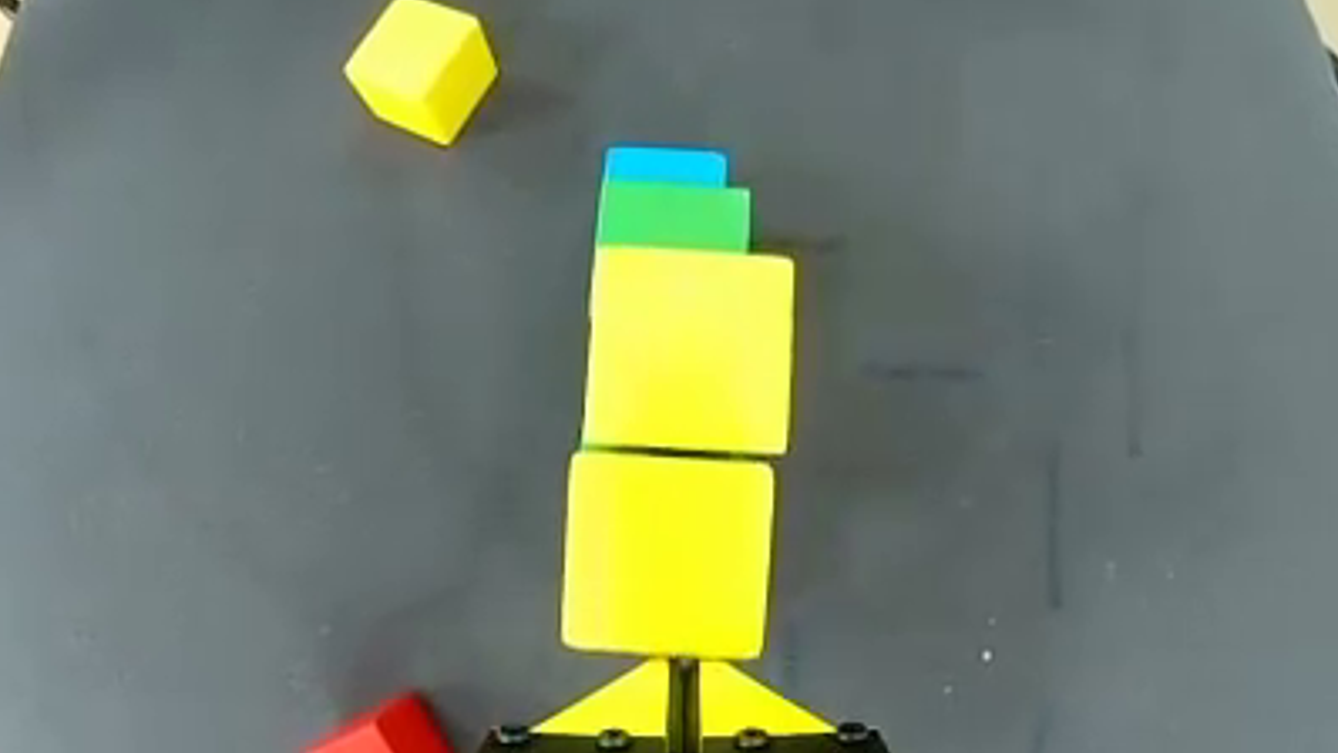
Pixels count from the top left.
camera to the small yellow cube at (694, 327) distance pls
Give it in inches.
about 4.0 inches
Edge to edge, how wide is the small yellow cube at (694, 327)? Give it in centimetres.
about 2.9 centimetres
